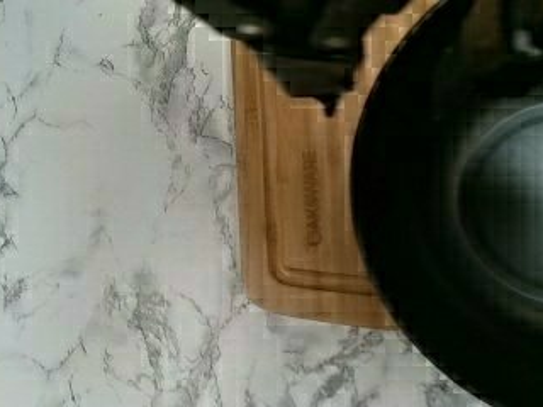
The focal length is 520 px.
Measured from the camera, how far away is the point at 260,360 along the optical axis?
0.931 feet

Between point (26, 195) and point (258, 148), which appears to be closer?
point (258, 148)

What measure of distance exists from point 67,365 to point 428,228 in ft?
0.76

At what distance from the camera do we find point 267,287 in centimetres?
26.6

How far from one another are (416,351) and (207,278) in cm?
12.0

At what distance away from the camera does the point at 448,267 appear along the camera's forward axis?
229 millimetres

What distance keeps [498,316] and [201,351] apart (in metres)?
0.16

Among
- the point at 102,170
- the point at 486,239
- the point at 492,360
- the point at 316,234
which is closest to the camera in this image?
the point at 492,360

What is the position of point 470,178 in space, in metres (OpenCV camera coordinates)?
(0.093, -0.011, 0.241)

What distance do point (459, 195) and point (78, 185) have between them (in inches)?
9.04

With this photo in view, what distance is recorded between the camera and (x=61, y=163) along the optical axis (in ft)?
1.13

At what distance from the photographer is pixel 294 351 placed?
27.8 centimetres

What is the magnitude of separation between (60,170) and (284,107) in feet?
0.53

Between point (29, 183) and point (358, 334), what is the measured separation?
23.3 centimetres

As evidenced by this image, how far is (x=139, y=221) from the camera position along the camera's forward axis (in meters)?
0.32

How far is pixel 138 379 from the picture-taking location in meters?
0.31

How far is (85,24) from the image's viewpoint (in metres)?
0.35

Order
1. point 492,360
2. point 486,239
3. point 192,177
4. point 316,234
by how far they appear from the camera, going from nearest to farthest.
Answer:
point 492,360 → point 486,239 → point 316,234 → point 192,177

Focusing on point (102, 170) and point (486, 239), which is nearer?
point (486, 239)

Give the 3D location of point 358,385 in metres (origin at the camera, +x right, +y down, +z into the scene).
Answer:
(0.044, 0.092, 0.265)

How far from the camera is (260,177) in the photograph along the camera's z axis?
0.27 metres

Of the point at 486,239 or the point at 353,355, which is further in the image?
the point at 353,355

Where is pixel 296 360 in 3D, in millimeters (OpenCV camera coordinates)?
(13, 83, 277)
